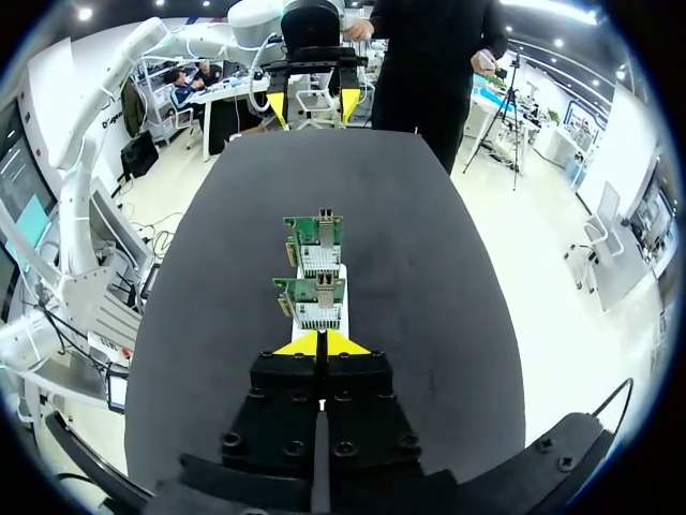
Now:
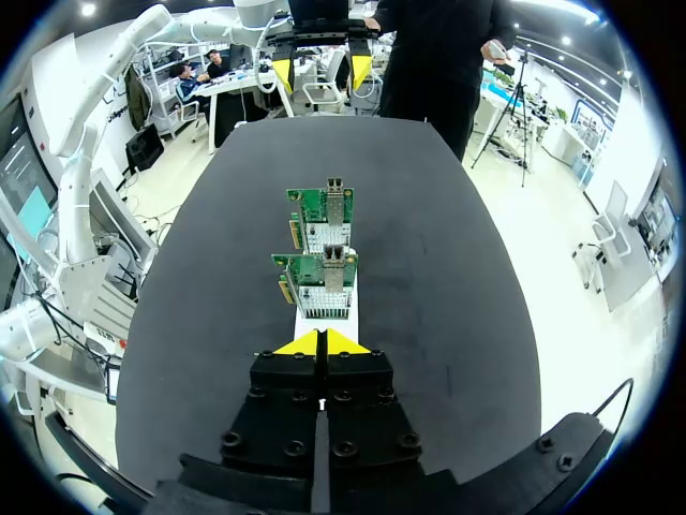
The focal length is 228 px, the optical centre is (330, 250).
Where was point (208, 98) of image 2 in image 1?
[202, 105]
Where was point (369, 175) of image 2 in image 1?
[359, 190]
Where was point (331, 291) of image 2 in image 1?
[324, 307]
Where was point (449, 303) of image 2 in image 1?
[433, 312]
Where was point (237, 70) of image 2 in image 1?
[231, 77]
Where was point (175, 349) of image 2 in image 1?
[180, 357]
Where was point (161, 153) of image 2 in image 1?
[155, 160]
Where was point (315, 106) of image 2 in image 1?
[308, 113]
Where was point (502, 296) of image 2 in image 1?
[485, 305]
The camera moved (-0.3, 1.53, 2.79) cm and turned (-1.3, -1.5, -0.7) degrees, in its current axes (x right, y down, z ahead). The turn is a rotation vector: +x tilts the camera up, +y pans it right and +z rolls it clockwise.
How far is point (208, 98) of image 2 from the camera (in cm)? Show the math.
In image 1: (202, 105)
Lens distortion: too large to triangulate
Depth ≈ 177.9 cm
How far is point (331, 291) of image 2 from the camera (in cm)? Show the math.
In image 1: (324, 307)
Lens distortion: small
With the camera's turn undone = (324, 307) rotated by (1.3, 1.5, 0.7) degrees = (329, 301)
Shift in y = 301 - 291 = 10 px
Pixels from centre = 301 - 250 = 51 px
Depth = (focal length * move down - pixels from centre * move ahead) / shift = (228 * 1.53 - 51 * 2.79) / 10 = (348.84 - 142.29) / 10 = 206.55 / 10 = 20.7 cm
